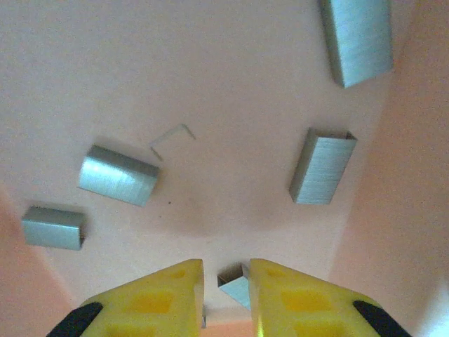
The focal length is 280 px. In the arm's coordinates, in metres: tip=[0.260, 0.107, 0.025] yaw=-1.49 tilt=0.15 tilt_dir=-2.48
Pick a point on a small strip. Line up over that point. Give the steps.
Small strip: at (235, 288)
Where the gripper would land: (222, 242)
Gap right in the image ≈ 0.005 m
Gap up in the image ≈ -0.026 m
Image right, in the arm's axes = (cos(yaw), sin(yaw)) = (cos(-1.49), sin(-1.49)) = (0.081, -0.997)
Image up, in the arm's axes = (-sin(yaw), cos(yaw)) = (0.997, 0.081)
Move = gap right × image right + gap up × image up = 0.005 × (0.081, -0.997) + (-0.026) × (0.997, 0.081) = (-0.026, -0.007) m
Target = tip + move = (0.260, 0.107) + (-0.026, -0.007) = (0.234, 0.100) m
Distance to move = √((-0.026)² + (-0.007)²) = 0.027 m
Lined up before the move (within 0.02 m)? 0.027 ≥ 0.02, so no
